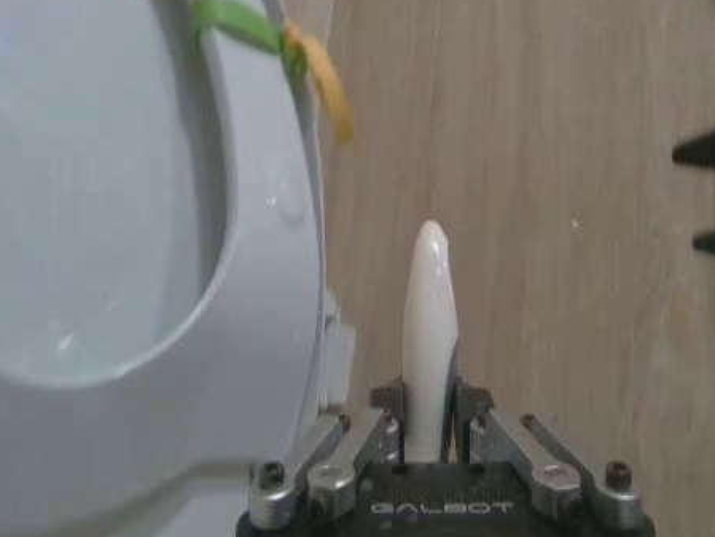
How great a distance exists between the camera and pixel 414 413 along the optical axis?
0.619 ft

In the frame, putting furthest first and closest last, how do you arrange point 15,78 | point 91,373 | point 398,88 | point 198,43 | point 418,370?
point 398,88
point 198,43
point 15,78
point 91,373
point 418,370

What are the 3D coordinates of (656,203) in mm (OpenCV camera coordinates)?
(353, -57, 576)

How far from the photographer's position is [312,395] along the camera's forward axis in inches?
17.64

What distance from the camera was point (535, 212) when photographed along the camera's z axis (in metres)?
0.676

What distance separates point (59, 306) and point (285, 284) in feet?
0.506

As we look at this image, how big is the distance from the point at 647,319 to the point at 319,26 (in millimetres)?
730

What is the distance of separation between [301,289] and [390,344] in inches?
15.18

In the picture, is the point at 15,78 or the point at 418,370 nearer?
the point at 418,370

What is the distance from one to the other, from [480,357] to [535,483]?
0.588 m

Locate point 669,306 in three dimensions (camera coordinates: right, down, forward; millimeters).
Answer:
(351, 33, 551)

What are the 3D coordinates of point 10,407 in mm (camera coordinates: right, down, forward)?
(-188, 56, 304)

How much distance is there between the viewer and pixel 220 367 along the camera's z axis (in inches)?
15.47

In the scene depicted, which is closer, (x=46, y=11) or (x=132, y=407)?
(x=132, y=407)

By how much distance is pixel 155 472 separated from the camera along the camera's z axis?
368mm

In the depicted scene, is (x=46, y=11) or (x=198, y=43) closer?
(x=46, y=11)

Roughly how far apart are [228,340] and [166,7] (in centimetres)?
23.1

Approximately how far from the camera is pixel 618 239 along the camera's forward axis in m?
0.599

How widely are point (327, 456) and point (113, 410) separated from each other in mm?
246

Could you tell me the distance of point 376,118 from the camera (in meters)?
0.908

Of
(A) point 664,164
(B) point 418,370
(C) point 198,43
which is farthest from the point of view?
(A) point 664,164

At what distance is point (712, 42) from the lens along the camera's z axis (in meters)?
0.557

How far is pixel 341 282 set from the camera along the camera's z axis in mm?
893
